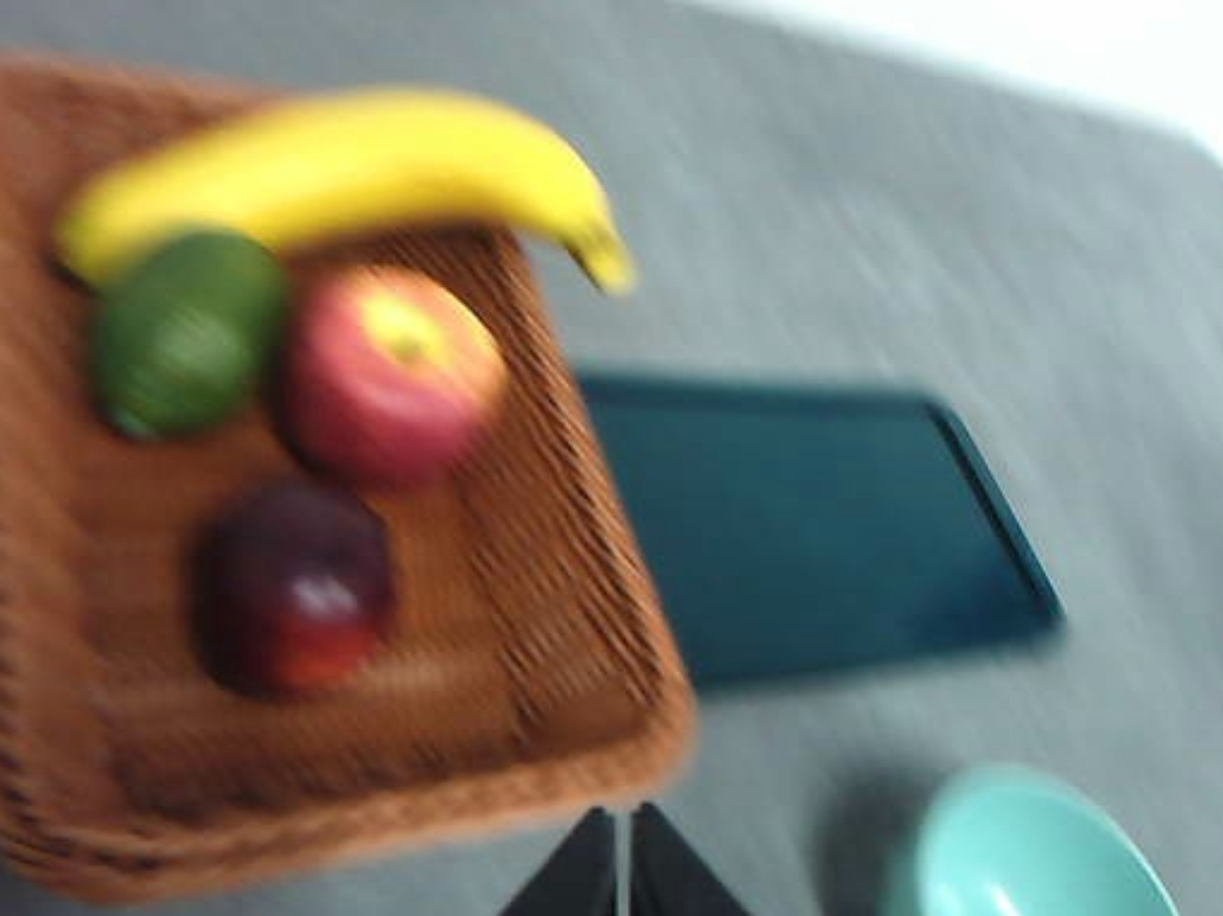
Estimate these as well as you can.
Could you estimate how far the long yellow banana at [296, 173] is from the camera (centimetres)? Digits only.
38.5
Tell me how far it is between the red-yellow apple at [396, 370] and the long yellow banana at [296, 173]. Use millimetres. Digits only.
94
